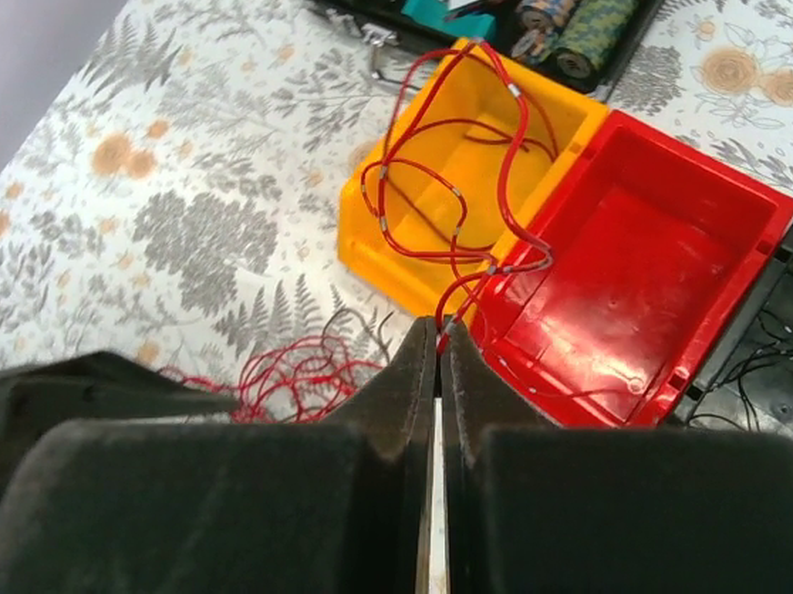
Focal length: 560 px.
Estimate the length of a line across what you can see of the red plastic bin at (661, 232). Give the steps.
Actual size ≈ 11.9 cm
Opposite edges: (533, 220), (715, 335)
Size in pixels = √((715 - 533)² + (335 - 220)²) = 215 px
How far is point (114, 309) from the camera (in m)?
0.494
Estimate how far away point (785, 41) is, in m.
0.416
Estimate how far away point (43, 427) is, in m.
0.231
